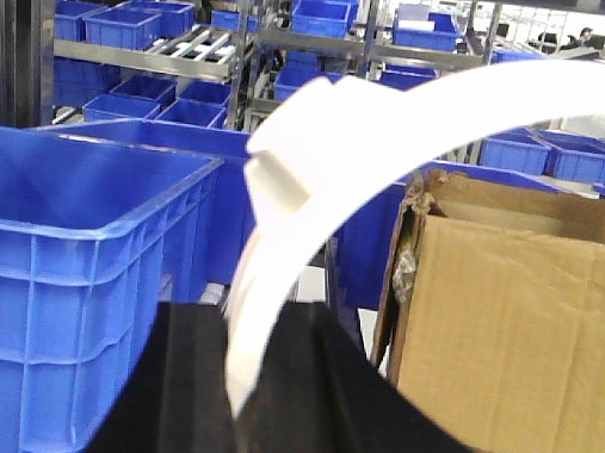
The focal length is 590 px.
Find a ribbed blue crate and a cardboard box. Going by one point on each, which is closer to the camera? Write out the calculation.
Ribbed blue crate: pixel (14, 275), depth ≈ 33.3 cm
Cardboard box: pixel (499, 317), depth ≈ 40.9 cm
Comparison: 33.3 < 40.9
Closer: ribbed blue crate
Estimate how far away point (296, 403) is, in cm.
8.7
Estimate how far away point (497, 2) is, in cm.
89.2
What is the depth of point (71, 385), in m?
0.353
